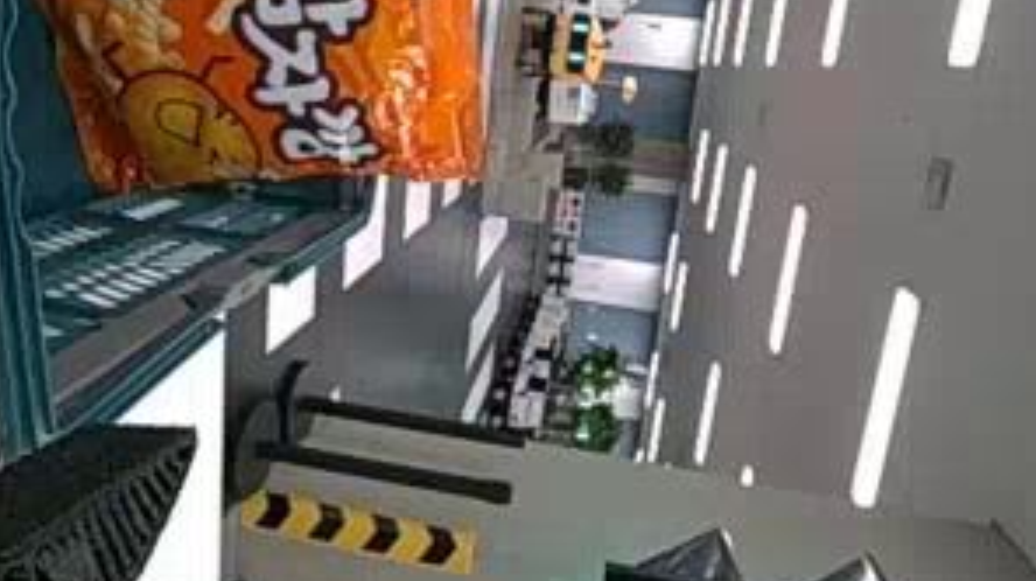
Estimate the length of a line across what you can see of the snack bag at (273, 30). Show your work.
Real span ~ 21.4 cm
Endpoints: (58, 46), (470, 16)
Apparent span = sqrt((470 - 58)**2 + (46 - 16)**2) = 413 px
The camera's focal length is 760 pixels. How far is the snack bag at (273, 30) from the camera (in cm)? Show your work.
Depth = focal length * real span / apparent span = 760 * 21.4 / 413 = 39.4 cm
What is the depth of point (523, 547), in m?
2.47
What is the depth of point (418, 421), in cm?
280.9
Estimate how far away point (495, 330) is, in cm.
857.0
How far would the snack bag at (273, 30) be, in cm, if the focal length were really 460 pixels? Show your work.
Depth = focal length * real span / apparent span = 460 * 21.4 / 413 = 23.8 cm
